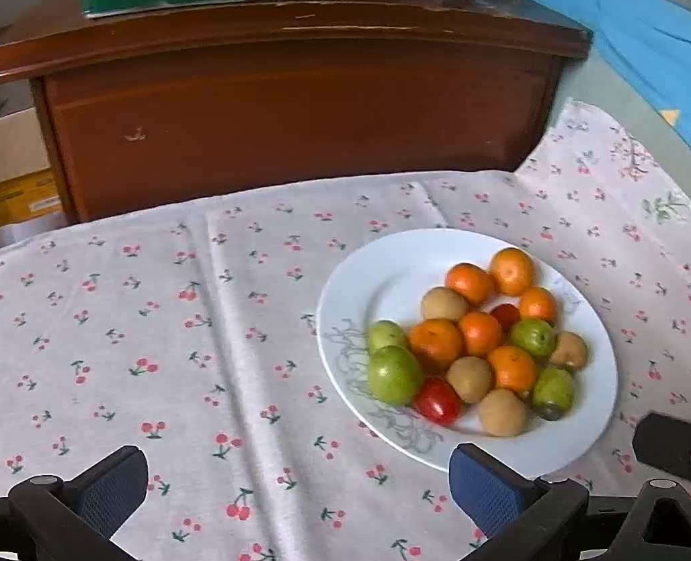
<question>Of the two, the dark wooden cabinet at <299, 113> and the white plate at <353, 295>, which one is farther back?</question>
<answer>dark wooden cabinet</answer>
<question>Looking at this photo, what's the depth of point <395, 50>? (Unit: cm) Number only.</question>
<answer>37</answer>
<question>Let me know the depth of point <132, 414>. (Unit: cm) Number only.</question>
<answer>26</answer>
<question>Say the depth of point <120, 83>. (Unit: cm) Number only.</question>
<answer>32</answer>
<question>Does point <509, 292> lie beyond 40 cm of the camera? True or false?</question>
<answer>false</answer>
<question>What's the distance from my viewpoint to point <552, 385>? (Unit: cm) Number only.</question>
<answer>27</answer>
